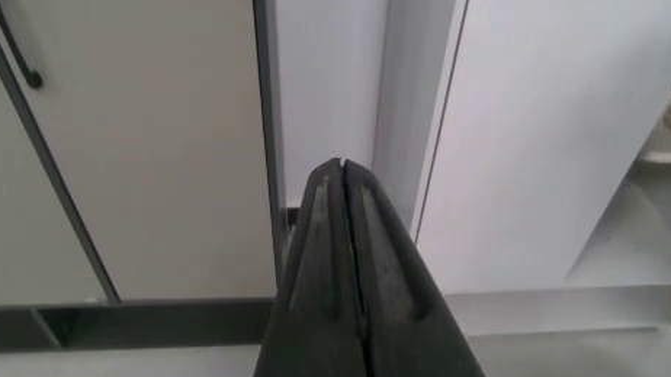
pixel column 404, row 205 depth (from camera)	549 mm
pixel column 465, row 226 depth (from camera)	525 mm
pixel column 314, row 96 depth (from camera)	657 mm
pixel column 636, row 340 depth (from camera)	703 mm
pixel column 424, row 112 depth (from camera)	446 mm
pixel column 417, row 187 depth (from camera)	486 mm
